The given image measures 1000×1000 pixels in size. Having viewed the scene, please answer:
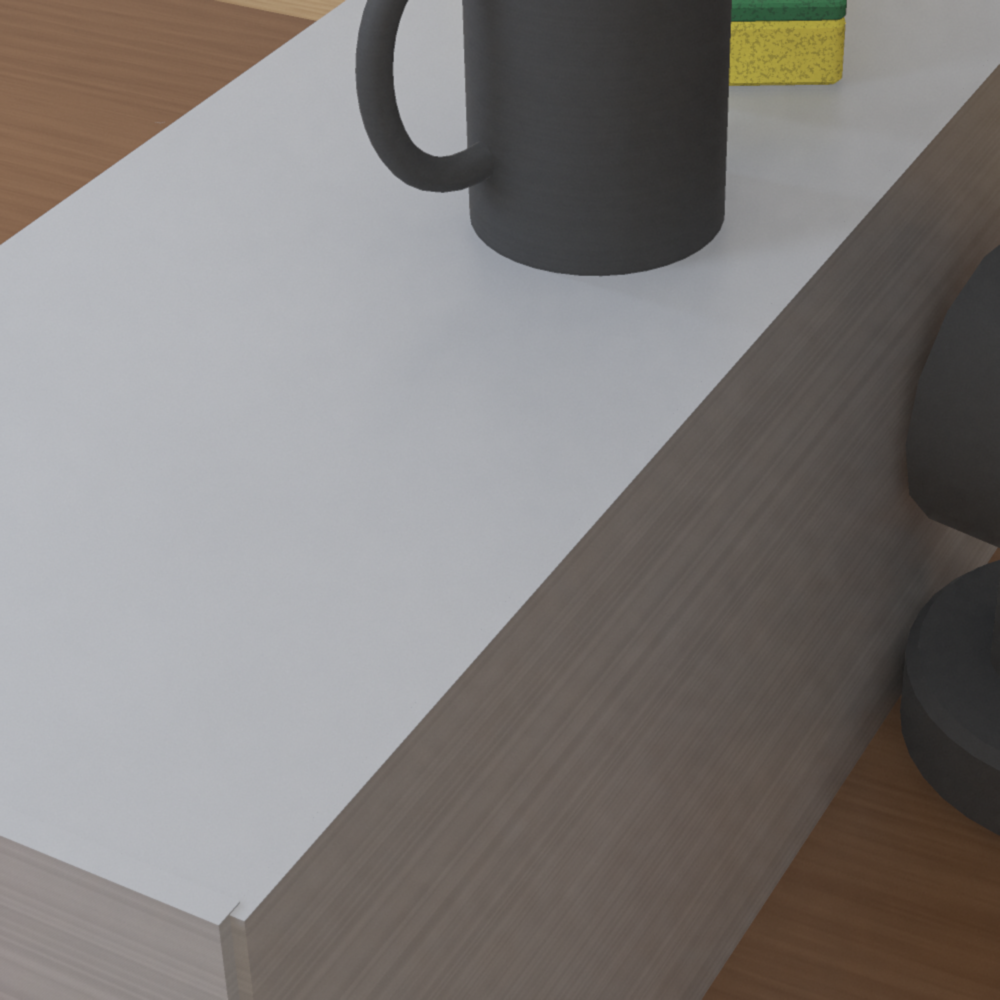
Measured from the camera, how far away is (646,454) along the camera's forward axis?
1.995 ft

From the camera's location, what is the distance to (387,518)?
23.18 inches

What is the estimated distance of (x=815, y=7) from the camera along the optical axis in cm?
75.2

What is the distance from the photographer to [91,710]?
1.753 ft

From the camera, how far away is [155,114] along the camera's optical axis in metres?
1.269

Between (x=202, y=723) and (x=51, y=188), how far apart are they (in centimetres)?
72.3

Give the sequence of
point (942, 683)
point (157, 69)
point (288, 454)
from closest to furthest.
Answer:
point (288, 454) → point (942, 683) → point (157, 69)

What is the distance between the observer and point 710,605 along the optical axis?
67.5 centimetres

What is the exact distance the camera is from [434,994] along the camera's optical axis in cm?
57.7

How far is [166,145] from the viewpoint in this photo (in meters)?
0.746

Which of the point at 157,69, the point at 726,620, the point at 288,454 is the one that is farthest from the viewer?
the point at 157,69

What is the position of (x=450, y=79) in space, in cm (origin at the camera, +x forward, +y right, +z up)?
(77.8, -1.6, 13.2)

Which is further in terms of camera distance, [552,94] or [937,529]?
[937,529]

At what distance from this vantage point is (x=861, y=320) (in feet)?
2.378

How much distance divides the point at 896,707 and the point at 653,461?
11.89 inches

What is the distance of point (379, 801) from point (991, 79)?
0.366m

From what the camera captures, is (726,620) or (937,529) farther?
(937,529)

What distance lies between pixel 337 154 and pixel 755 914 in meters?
0.276

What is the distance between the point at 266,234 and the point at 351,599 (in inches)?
6.75

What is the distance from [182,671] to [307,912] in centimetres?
6.8

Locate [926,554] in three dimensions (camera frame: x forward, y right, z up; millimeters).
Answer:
(863, 149, -19)

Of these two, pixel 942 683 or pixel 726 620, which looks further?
pixel 942 683

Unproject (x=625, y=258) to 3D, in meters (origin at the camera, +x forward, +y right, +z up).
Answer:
(0.675, 0.034, 0.066)
